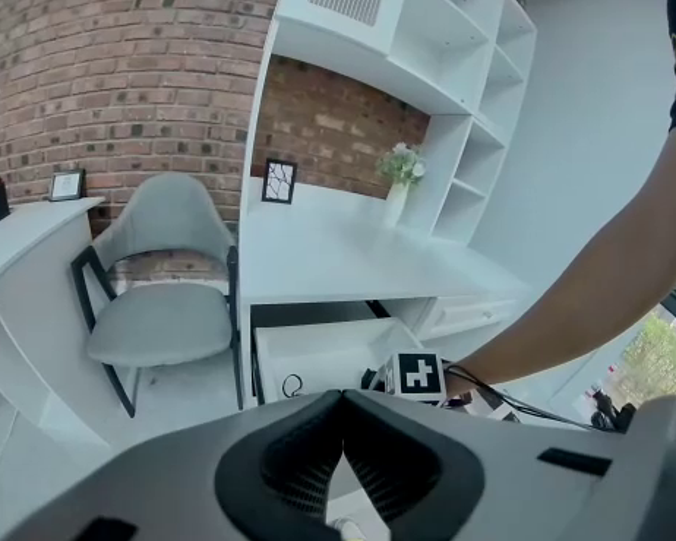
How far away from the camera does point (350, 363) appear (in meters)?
0.478

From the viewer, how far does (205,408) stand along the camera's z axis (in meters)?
0.730

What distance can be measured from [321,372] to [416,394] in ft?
0.820

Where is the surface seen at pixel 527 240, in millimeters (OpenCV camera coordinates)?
(788, -137, 762)

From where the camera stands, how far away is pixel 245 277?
319 mm

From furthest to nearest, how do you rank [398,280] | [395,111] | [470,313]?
[395,111] → [470,313] → [398,280]

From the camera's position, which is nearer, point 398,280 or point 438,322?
point 398,280

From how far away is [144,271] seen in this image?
760mm

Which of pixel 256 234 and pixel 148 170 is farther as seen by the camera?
pixel 148 170

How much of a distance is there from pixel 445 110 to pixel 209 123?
2.814 ft

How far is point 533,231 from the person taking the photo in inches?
29.14

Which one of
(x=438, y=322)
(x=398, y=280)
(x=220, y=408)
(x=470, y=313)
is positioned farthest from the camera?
(x=220, y=408)

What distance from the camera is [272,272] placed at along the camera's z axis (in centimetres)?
34.9

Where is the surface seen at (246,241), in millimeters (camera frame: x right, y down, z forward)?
(-187, -60, 434)

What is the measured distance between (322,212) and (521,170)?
869 millimetres

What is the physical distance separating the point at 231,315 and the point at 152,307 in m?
0.259

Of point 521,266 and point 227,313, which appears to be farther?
point 521,266

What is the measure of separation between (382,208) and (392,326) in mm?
617

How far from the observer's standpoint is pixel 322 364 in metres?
0.454

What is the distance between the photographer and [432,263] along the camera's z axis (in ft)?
1.969

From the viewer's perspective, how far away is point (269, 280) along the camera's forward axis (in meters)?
0.328

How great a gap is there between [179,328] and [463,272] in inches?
33.75

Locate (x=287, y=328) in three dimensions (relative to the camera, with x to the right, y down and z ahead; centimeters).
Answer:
(-9.8, 11.2, 41.3)
